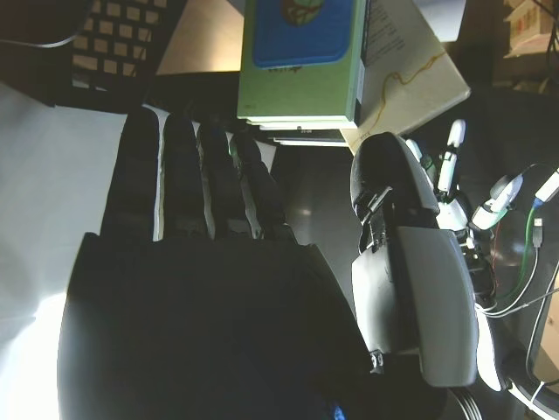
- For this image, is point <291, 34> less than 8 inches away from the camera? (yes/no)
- No.
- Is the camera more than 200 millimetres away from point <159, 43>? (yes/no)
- Yes.
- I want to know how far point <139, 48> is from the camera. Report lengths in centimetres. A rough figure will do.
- ~32 centimetres.
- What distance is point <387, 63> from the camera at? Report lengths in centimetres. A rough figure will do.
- ~42 centimetres.
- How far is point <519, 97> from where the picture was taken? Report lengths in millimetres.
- ~906 millimetres.
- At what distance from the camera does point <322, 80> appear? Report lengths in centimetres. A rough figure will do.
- ~39 centimetres.
